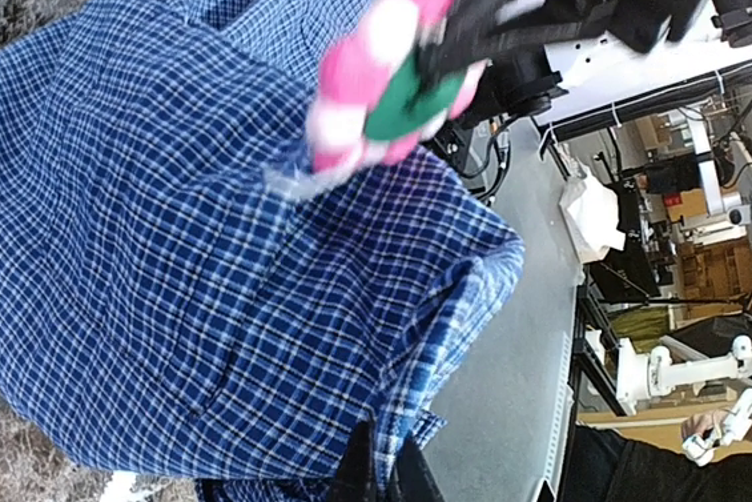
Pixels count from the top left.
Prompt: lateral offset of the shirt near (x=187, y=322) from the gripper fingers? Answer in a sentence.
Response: Measured sideways from the fingers, the position of the shirt near (x=187, y=322) is 0.060 m to the left.

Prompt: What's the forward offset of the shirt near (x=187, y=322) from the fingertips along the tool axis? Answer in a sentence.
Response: Only counting the approach direction, the shirt near (x=187, y=322) is forward of the fingertip plane by 0.048 m.

